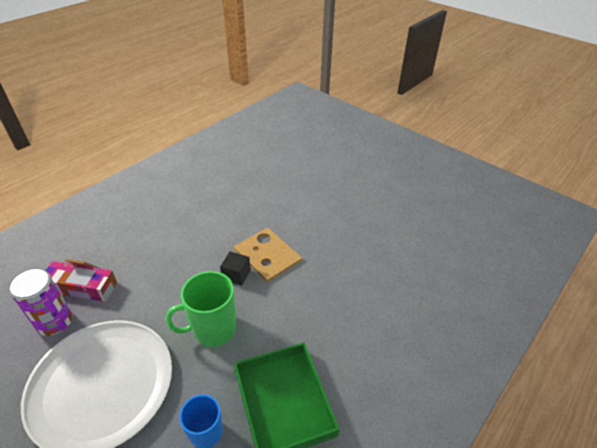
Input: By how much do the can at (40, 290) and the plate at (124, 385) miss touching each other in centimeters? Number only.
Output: 3
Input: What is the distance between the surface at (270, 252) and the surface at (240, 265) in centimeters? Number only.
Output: 10
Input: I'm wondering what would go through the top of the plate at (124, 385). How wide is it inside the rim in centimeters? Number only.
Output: 23
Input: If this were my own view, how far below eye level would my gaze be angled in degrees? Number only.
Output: 44
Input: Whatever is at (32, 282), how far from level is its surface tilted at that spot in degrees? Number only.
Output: 0
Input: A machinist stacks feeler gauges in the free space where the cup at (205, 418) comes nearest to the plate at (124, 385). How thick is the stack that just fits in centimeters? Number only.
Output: 6
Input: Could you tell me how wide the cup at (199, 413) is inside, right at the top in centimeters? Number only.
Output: 5
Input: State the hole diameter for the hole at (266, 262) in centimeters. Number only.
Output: 2
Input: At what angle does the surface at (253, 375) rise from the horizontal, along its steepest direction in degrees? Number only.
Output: 0
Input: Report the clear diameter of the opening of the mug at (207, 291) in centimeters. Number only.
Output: 8
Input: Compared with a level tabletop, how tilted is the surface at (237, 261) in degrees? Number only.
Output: 0
